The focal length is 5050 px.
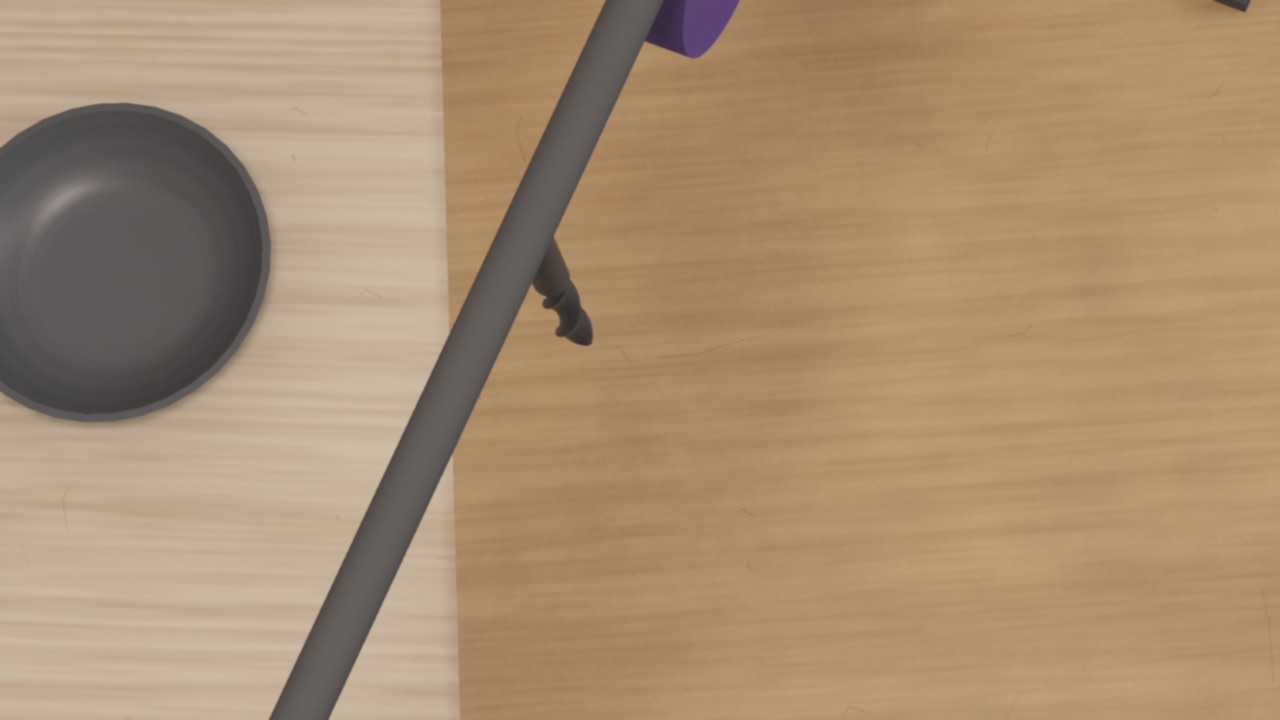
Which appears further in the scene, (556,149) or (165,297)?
(165,297)

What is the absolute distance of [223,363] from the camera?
1.76 m

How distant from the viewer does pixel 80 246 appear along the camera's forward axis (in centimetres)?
179.7

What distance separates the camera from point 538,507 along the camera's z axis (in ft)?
5.75

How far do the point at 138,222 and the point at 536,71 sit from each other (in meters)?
0.15

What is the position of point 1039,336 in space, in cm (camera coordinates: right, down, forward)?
(13.8, -0.8, 174.7)

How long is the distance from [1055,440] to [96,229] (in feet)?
1.15

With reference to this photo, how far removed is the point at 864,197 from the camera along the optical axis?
1.77m

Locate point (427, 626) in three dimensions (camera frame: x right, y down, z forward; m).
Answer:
(-0.073, 0.092, 1.746)

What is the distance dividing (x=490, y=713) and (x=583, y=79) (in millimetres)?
480

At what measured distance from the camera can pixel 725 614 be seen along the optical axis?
1732mm

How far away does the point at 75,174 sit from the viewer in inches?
70.91

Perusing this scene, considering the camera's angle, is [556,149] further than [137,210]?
No

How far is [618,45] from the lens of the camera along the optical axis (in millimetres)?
1296

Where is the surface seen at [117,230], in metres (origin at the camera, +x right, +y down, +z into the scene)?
(-0.186, -0.046, 1.797)

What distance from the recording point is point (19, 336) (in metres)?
1.79

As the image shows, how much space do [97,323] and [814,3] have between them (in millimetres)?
278

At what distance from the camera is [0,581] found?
176.9 centimetres

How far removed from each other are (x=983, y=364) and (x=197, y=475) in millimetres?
278

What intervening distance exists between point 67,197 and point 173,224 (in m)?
0.04
